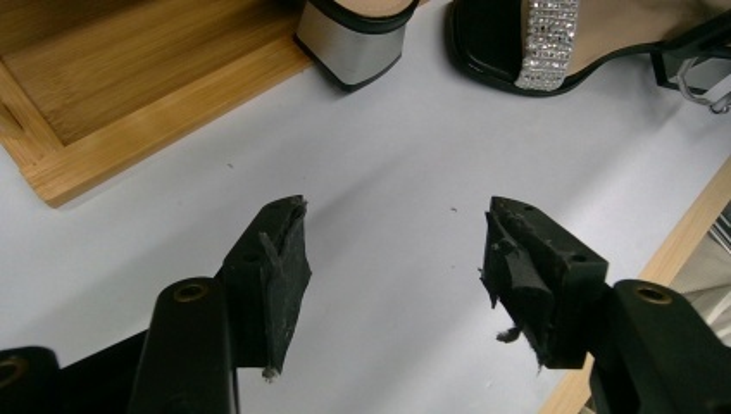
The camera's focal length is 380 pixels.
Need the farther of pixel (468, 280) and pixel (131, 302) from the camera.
pixel (468, 280)
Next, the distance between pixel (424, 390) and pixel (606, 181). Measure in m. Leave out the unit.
0.192
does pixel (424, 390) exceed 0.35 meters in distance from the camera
No
